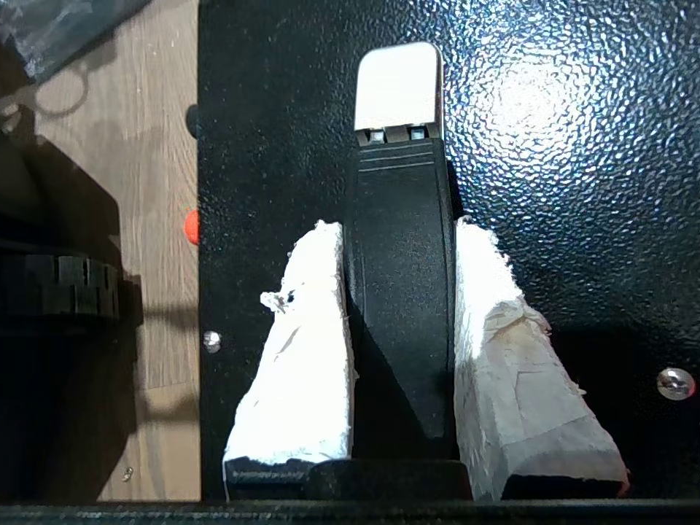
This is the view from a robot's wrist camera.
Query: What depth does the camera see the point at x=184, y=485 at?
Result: Around 46.0 cm.
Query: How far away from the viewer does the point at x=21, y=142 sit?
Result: Around 62.7 cm.
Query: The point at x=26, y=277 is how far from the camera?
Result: Around 41.3 cm.
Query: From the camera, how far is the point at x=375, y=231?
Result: Around 11.5 cm.
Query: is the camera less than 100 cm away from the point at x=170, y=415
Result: Yes.
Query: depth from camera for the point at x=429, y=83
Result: Around 13.3 cm.
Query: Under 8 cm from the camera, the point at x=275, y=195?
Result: No.
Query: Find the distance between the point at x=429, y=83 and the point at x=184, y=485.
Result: Around 46.2 cm.
